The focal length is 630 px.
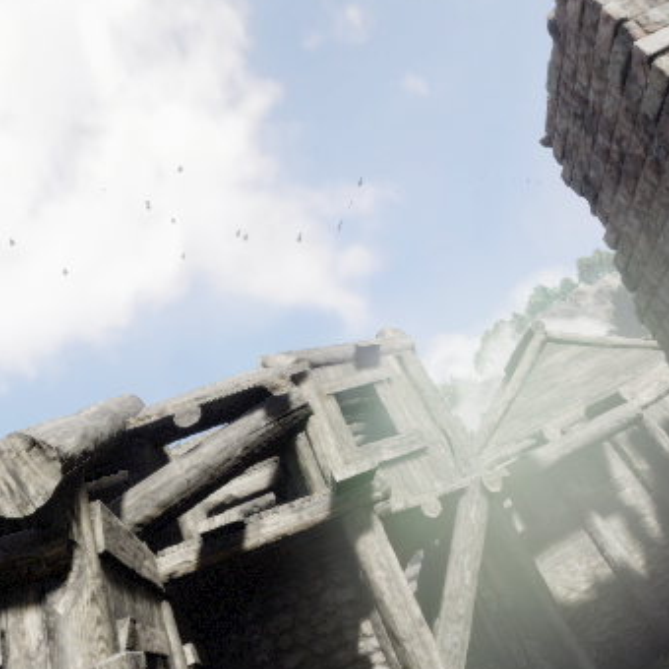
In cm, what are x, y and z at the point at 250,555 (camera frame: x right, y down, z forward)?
(-106, 273, 783)

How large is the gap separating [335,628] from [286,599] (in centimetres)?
77

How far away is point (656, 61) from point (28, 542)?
968 centimetres

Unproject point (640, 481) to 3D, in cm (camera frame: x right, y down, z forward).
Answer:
(826, 396, 1756)

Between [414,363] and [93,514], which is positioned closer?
[93,514]

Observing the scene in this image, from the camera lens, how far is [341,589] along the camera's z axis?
8933mm

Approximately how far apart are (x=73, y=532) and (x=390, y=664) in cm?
544

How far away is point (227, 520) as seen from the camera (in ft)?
22.0

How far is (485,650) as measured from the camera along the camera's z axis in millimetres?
24581

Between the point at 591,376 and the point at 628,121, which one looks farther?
the point at 591,376

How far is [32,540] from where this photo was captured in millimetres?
4575

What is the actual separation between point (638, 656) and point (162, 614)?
13278 mm

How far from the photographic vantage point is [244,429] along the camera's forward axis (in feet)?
24.8

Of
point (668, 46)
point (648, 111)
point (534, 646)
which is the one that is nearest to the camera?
point (668, 46)

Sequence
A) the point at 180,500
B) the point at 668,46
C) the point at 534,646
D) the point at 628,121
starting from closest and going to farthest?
the point at 180,500
the point at 668,46
the point at 628,121
the point at 534,646

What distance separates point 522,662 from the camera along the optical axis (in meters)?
19.0

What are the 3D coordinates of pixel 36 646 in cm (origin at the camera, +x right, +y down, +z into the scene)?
(-206, 214, 431)

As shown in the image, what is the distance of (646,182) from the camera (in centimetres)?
1077

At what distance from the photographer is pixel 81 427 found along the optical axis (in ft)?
17.4

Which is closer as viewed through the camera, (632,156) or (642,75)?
(642,75)

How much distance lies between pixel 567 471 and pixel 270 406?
12647mm

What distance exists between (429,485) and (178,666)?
4.69 m

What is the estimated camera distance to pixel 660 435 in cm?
1595
